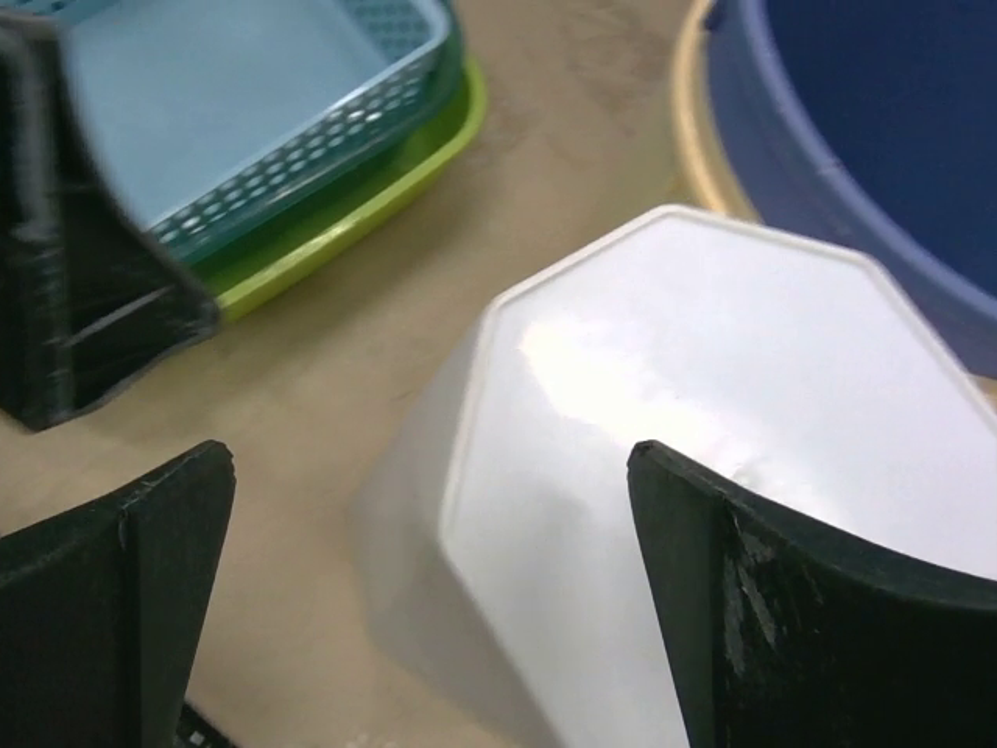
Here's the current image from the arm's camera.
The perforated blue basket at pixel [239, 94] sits 411 mm from the gripper's fingertips.
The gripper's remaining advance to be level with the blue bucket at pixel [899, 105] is 264 mm.
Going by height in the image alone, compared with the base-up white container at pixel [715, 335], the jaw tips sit lower.
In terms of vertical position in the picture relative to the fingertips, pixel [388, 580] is further down.
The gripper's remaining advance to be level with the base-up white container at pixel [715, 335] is 44 mm.
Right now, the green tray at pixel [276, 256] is 288 mm from the gripper tips.
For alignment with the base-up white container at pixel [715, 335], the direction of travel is right.
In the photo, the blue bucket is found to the right of the gripper.
